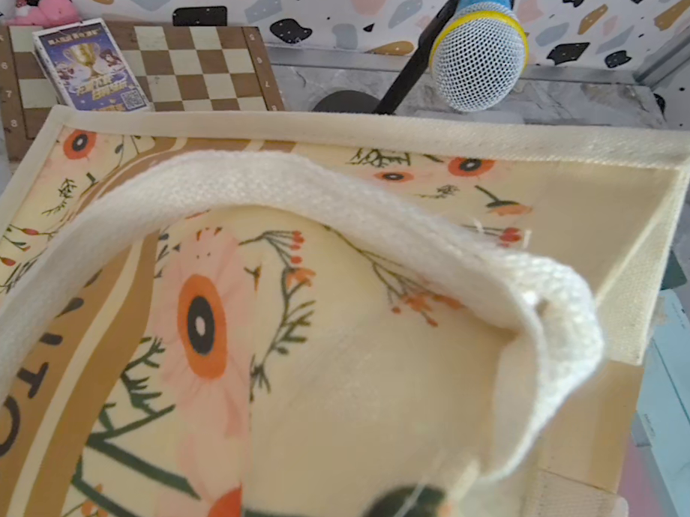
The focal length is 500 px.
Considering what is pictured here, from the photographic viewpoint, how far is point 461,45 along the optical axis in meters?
0.309

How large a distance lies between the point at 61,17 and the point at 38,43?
0.213ft

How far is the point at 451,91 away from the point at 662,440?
40.1cm

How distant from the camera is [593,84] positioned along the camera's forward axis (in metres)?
0.757

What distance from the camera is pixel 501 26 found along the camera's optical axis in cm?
30.4

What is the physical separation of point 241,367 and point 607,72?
0.831 m

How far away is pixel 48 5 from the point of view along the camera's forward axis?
40.6 centimetres

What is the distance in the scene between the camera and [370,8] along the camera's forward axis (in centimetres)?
56.8

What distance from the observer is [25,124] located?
13.80 inches

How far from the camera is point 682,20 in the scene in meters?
0.764

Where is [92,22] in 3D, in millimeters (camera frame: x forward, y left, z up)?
(387, 205, 178)

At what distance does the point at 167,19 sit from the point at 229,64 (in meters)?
0.092

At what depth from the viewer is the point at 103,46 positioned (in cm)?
38.4

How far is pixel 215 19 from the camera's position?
506 millimetres

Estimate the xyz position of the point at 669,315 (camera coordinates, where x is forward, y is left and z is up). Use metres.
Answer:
(0.600, -0.329, -0.059)

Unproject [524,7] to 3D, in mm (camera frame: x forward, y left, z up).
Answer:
(648, -195, 267)
